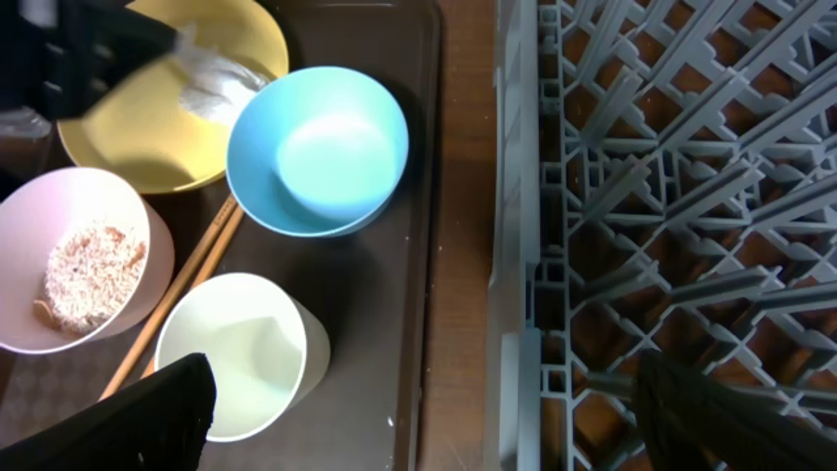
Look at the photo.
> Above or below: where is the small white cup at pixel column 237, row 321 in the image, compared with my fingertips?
above
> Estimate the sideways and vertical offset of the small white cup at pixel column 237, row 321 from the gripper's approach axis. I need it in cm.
11 centimetres to the left, 8 centimetres down
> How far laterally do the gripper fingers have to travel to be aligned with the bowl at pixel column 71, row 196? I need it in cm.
23 centimetres to the left
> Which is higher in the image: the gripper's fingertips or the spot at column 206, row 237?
the spot at column 206, row 237
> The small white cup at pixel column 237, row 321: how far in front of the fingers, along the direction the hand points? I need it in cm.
13 centimetres
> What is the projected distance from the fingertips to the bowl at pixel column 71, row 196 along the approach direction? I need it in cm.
20 centimetres
